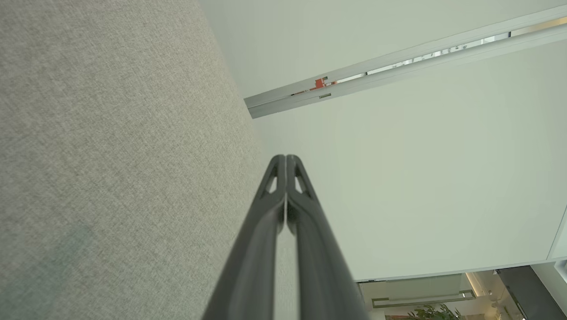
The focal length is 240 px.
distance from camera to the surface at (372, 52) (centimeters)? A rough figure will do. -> 61
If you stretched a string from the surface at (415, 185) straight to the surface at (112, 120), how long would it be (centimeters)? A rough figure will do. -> 89
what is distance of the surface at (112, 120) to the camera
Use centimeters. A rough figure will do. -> 16
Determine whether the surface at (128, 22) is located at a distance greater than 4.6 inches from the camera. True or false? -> True
